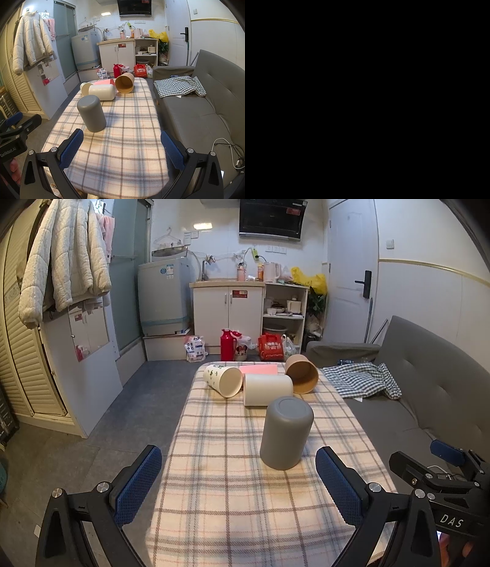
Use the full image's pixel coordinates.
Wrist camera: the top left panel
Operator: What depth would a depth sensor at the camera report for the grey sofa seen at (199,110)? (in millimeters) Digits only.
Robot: 552
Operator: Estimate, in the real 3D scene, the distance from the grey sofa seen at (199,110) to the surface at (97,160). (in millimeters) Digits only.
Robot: 753
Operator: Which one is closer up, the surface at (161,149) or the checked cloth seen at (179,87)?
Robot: surface at (161,149)
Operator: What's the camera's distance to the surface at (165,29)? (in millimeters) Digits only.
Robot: 1524
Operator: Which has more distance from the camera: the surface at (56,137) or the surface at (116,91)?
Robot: surface at (116,91)
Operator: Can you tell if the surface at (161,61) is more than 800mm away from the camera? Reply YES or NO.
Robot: YES
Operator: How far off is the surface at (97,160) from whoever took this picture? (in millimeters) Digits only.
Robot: 206
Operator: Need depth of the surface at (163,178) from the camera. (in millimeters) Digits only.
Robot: 149
